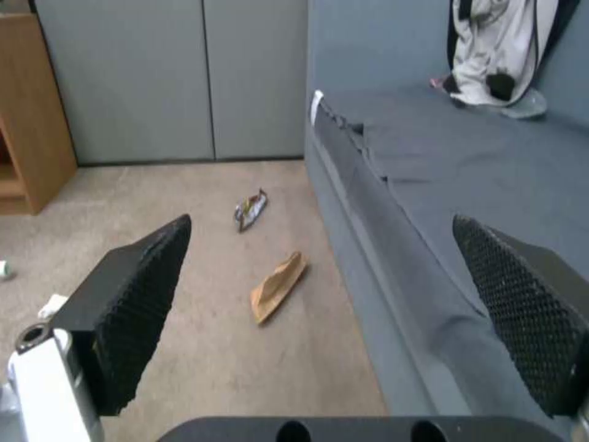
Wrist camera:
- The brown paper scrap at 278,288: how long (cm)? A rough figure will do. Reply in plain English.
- At its longest, the brown paper scrap at 278,288 measures roughly 20 cm.
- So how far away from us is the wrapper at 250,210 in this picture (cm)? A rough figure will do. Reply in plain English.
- The wrapper at 250,210 sits 103 cm from the camera.
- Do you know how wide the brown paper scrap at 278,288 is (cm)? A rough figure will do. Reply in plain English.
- The span of the brown paper scrap at 278,288 from edge to edge is 7 cm.
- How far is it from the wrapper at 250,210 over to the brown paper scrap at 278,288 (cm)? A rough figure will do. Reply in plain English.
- Measured in 3D, the distance from the wrapper at 250,210 to the brown paper scrap at 278,288 is 34 cm.
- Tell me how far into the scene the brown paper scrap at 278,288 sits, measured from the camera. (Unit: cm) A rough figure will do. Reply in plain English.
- The distance from the camera to the brown paper scrap at 278,288 comes out to 75 cm.
